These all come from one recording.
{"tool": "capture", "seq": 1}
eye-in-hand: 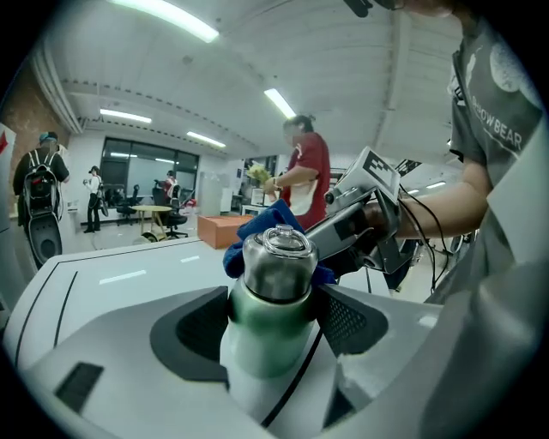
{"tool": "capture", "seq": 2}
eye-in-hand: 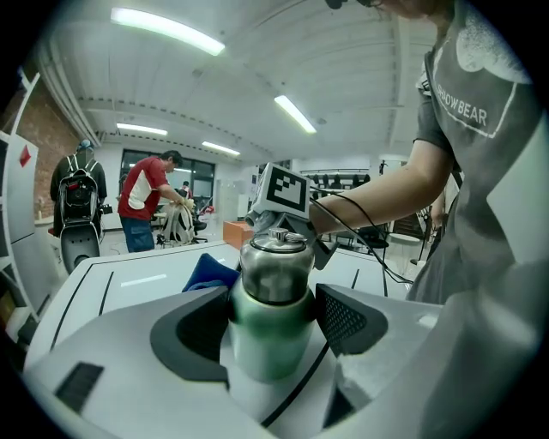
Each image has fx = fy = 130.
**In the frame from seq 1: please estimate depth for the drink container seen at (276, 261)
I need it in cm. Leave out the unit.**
6.4

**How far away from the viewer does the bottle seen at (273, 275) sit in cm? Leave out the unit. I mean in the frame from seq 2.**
6.5

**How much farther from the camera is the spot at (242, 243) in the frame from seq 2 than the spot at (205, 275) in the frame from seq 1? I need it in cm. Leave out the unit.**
17.8

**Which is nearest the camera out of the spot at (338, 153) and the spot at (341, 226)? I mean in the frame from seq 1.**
spot at (341, 226)

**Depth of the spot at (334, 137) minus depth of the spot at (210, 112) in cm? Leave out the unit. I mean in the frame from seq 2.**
68.8

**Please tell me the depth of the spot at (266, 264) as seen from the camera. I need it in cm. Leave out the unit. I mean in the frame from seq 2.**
6.6

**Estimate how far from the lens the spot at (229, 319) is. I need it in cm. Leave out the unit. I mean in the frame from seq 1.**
7.9

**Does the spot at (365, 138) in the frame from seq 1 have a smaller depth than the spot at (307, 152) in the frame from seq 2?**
yep

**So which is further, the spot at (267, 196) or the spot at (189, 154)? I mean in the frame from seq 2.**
spot at (189, 154)

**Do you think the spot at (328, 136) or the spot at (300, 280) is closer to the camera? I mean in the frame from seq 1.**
spot at (300, 280)

